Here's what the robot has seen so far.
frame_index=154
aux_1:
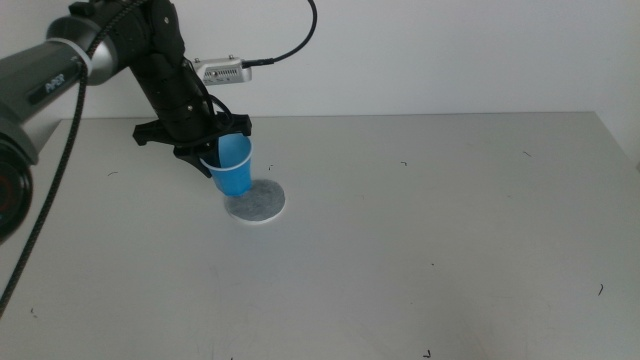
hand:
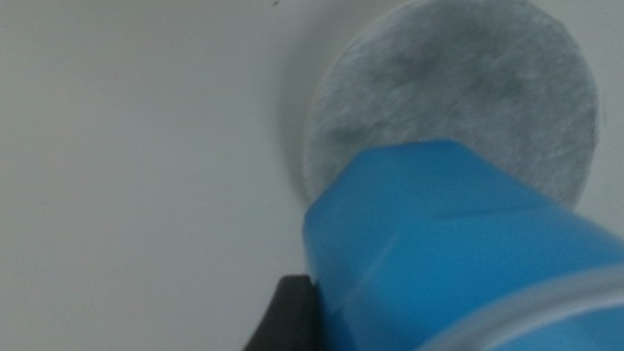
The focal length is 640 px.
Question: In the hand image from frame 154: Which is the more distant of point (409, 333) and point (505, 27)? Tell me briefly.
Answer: Point (505, 27) is farther.

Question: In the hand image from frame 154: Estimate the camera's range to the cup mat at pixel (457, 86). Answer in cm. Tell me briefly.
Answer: About 18.6 centimeters.

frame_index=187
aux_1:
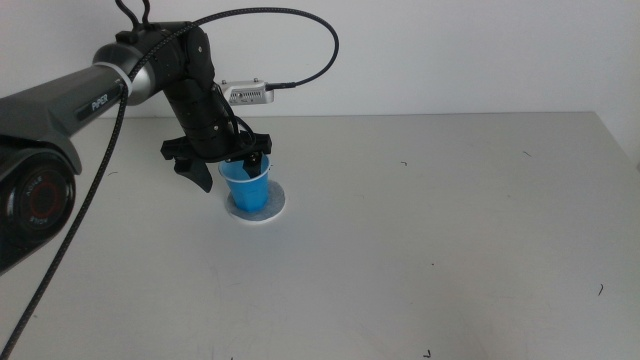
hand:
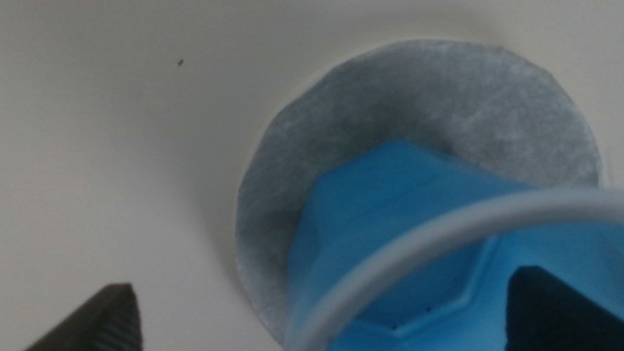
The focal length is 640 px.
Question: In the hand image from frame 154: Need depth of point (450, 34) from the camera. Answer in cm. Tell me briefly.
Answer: The camera is 18.2 centimeters from point (450, 34).

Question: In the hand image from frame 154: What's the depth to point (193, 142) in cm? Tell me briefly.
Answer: Roughly 18.5 centimeters from the viewpoint.

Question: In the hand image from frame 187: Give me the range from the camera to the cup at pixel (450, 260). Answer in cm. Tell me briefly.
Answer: Roughly 15.2 centimeters.

